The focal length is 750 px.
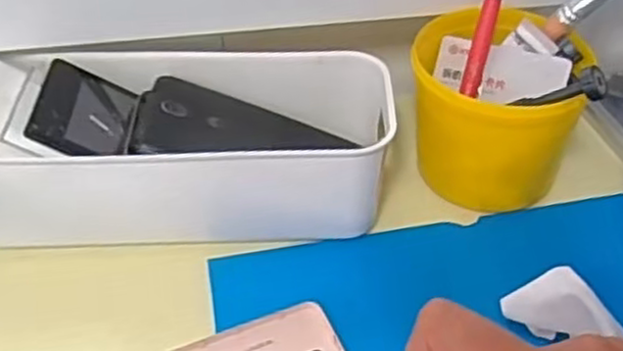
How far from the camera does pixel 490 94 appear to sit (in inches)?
18.41

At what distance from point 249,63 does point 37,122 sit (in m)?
0.130

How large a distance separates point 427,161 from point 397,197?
3.0 centimetres

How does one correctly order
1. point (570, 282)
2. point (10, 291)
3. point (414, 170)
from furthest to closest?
point (414, 170) → point (10, 291) → point (570, 282)

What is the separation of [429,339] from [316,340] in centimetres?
16.6

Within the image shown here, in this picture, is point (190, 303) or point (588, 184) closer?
point (190, 303)

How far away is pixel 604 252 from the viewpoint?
1.460 ft

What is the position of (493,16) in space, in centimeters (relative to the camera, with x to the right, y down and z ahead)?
(11.5, -10.0, 46.1)

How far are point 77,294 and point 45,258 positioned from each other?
0.035m

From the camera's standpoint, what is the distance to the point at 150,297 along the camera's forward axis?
1.408ft

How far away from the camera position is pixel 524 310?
15.57 inches

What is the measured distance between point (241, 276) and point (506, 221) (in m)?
0.164

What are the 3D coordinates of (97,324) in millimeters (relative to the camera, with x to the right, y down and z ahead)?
(-113, 79, 420)

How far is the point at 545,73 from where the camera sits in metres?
0.452

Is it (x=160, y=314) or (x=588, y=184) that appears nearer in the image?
(x=160, y=314)

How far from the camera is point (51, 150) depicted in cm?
41.6

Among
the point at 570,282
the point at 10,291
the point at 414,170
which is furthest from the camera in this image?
the point at 414,170

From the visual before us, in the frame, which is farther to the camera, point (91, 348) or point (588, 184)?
point (588, 184)

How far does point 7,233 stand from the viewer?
44.2 cm

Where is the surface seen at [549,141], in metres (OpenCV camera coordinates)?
(0.136, -0.019, 0.420)

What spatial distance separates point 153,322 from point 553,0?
31.6 centimetres

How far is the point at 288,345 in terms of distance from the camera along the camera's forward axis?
1.301 ft

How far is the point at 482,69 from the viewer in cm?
46.3
